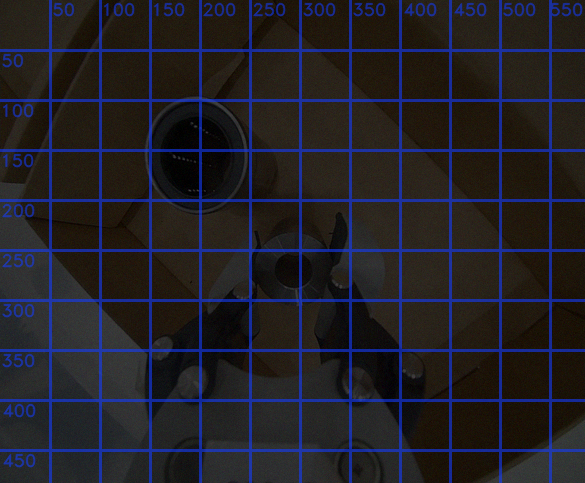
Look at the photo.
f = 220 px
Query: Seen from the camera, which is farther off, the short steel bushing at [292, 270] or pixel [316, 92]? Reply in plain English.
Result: Pixel [316, 92] is the more distant one.
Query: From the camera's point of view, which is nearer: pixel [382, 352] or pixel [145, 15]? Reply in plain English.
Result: Closer: pixel [382, 352]
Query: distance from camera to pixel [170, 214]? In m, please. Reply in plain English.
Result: 0.178 meters from the camera.
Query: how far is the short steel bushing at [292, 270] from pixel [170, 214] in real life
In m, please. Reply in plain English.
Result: Approximately 0.121 meters.
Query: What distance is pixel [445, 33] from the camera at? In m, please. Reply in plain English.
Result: It's roughly 0.070 meters from the lens.
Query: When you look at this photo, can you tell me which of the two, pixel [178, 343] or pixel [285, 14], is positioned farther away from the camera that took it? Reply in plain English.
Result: Pixel [285, 14] is the more distant one.
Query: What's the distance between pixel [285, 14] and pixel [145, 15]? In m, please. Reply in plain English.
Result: Looks like 0.081 meters.
